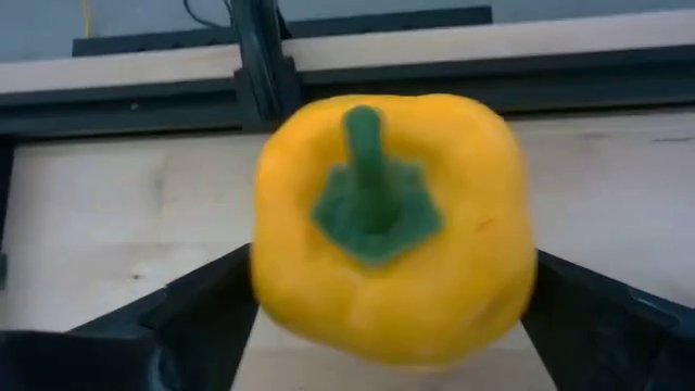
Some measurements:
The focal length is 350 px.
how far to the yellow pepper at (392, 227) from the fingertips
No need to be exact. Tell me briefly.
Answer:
About 3 cm straight-line.
